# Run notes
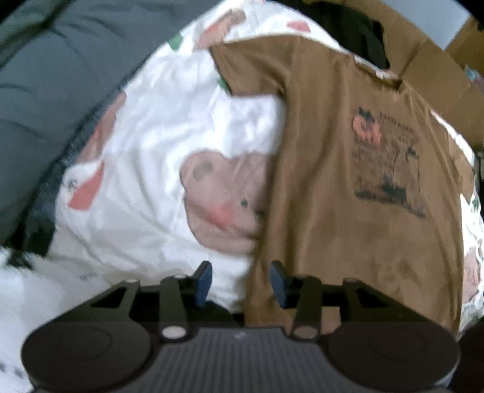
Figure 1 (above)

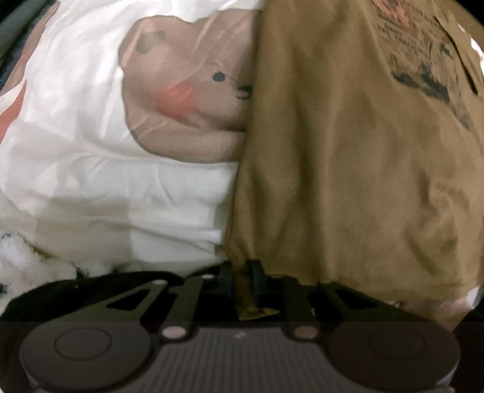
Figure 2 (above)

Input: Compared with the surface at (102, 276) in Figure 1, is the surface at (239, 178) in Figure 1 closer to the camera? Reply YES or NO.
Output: NO
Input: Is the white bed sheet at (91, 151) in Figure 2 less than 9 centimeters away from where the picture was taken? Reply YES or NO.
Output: NO
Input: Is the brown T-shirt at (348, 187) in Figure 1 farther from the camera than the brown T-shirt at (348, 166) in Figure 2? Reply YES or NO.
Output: YES
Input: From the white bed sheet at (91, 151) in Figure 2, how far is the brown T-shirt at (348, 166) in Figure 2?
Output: 20.6 centimeters
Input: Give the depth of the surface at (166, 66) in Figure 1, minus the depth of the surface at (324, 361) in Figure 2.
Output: 33.1 centimeters
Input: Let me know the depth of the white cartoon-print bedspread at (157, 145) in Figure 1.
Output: 32.4 centimeters
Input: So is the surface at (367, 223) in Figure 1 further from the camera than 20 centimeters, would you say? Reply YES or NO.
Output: YES
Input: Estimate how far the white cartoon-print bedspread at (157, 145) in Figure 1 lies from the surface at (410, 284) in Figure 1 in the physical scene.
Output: 49.5 centimeters
